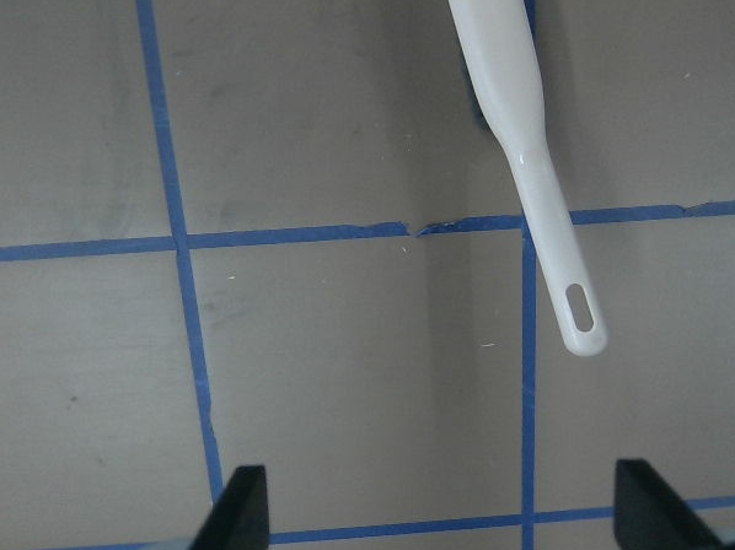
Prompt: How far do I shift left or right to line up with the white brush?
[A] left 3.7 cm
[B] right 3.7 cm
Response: B

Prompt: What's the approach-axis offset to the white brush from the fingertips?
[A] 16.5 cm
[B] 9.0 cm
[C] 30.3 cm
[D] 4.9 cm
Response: A

